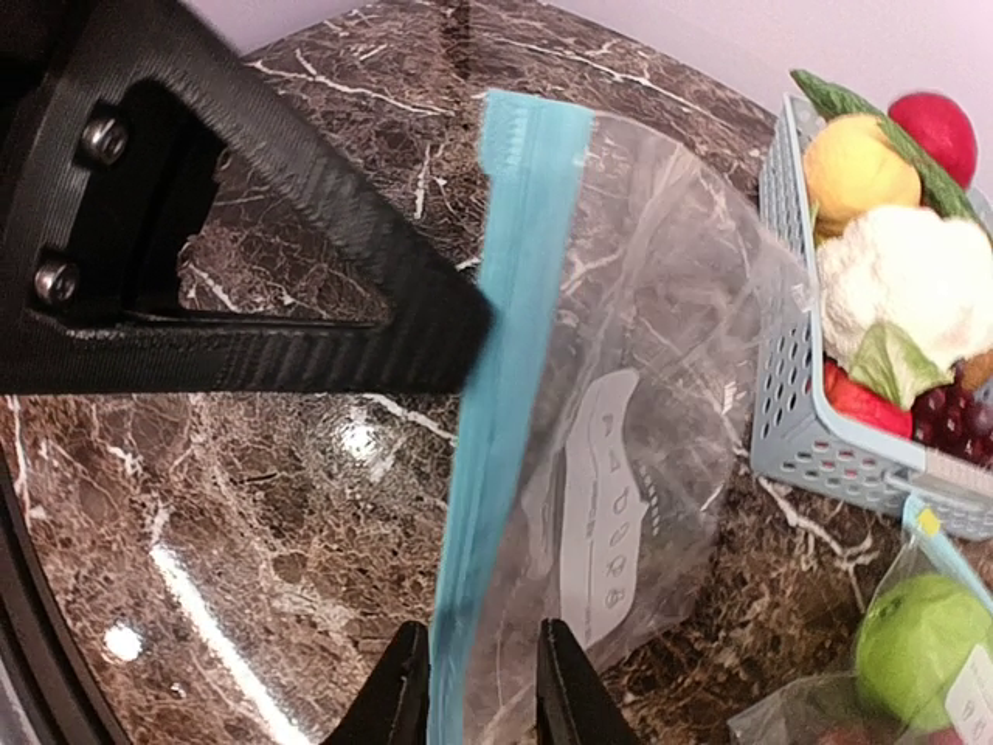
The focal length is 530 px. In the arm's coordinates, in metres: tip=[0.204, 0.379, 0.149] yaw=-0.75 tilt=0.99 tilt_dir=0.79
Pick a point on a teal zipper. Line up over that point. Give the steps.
Teal zipper: pixel (501, 384)
Where the gripper would land: (472, 655)
Error right in the picture: about 0.003 m
Error up in the picture: about 0.035 m
Picture right, in the arm's axes = (cos(yaw), sin(yaw)) = (cos(-0.75), sin(-0.75)) = (0.732, -0.682)
Picture up, in the arm's axes = (-sin(yaw), cos(yaw)) = (0.682, 0.732)
Move = error right * picture right + error up * picture up = 0.003 * (0.732, -0.682) + 0.035 * (0.682, 0.732) = (0.026, 0.024) m
Goal = tip + move = (0.204, 0.379) + (0.026, 0.024) = (0.230, 0.403) m
Distance to move = sqrt(0.026^2 + 0.024^2) = 0.035 m
Lined up to begin with (within 0.02 m)? 0.035 >= 0.02, so no
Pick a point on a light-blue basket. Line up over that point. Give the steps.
Light-blue basket: pixel (812, 449)
Where the gripper would land: (472, 655)
Error right in the picture: about 0.155 m
Error up in the picture: about 0.074 m
Picture right, in the arm's axes = (cos(yaw), sin(yaw)) = (cos(-0.75), sin(-0.75)) = (0.732, -0.682)
Picture up, in the arm's axes = (-sin(yaw), cos(yaw)) = (0.682, 0.732)
Move = error right * picture right + error up * picture up = 0.155 * (0.732, -0.682) + 0.074 * (0.682, 0.732) = (0.164, -0.052) m
Goal = tip + move = (0.204, 0.379) + (0.164, -0.052) = (0.368, 0.327) m
Distance to move = sqrt(0.164^2 + (-0.052)^2) = 0.172 m
Lined up to begin with (within 0.02 m)? 0.172 >= 0.02, so no
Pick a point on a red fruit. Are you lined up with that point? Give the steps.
Red fruit: pixel (854, 402)
Where the gripper would land: (472, 655)
Error right in the picture: about 0.178 m
Error up in the picture: about 0.091 m
Picture right, in the arm's axes = (cos(yaw), sin(yaw)) = (cos(-0.75), sin(-0.75)) = (0.732, -0.682)
Picture up, in the arm's axes = (-sin(yaw), cos(yaw)) = (0.682, 0.732)
Move = error right * picture right + error up * picture up = 0.178 * (0.732, -0.682) + 0.091 * (0.682, 0.732) = (0.192, -0.055) m
Goal = tip + move = (0.204, 0.379) + (0.192, -0.055) = (0.396, 0.324) m
Distance to move = sqrt(0.192^2 + (-0.055)^2) = 0.200 m
Lined up (within 0.02 m)? 0.200 >= 0.02, so no
